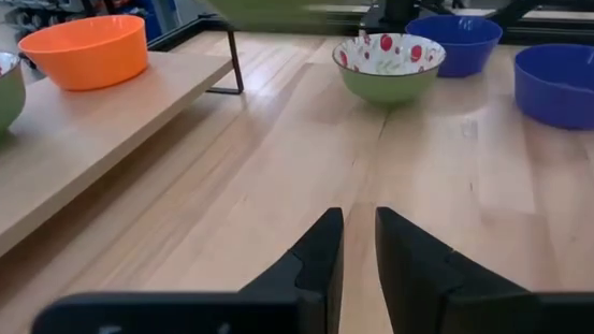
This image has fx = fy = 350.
<question>Left or right: which way does the orange bowl at [88, 51] travel to reach the blue bowl at [576, 102] in this shot?</question>
<answer>Right.</answer>
<question>If the goal is to close the gap to the orange bowl at [88, 51], should the gripper travel up or down in the image?</question>
<answer>Up.</answer>
<question>On the screen, to get to the orange bowl at [88, 51], which vertical direction does the blue bowl at [576, 102] need to take?</question>
<answer>Up.</answer>
